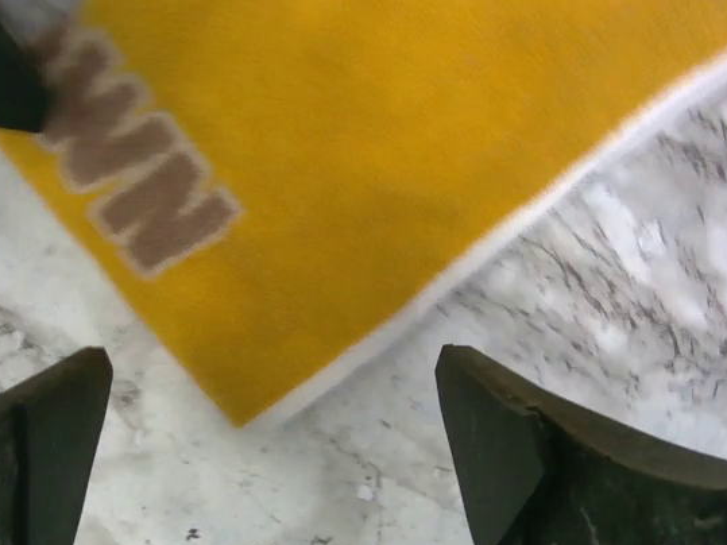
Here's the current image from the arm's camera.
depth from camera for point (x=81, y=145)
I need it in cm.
16.5 centimeters.
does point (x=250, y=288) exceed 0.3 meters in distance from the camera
No.
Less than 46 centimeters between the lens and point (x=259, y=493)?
Yes.
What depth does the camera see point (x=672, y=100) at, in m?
0.171 meters.
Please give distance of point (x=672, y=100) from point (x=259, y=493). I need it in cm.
17.8 centimeters.
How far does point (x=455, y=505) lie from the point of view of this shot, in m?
0.204 meters.
